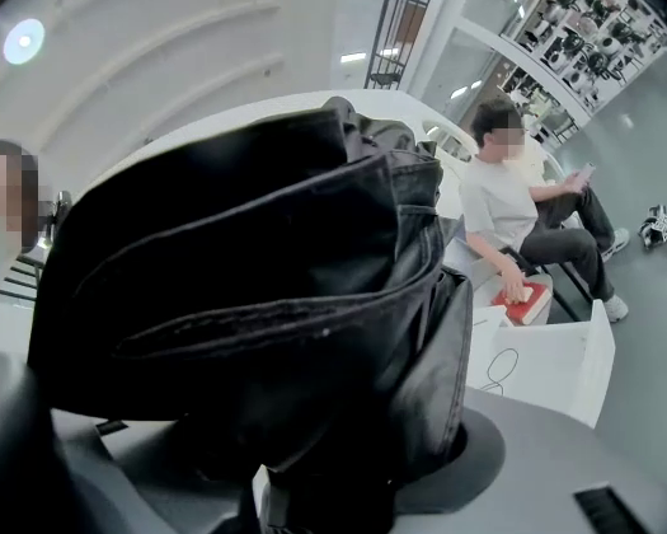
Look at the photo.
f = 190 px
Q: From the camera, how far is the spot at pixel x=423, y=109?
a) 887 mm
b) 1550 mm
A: b
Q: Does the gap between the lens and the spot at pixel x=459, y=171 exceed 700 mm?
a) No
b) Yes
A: b
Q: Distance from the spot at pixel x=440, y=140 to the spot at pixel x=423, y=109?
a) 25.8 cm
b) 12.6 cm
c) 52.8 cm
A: c
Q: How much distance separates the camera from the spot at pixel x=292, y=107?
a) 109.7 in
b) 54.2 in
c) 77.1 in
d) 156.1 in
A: b
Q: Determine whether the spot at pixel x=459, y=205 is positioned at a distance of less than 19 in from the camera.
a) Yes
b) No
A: b
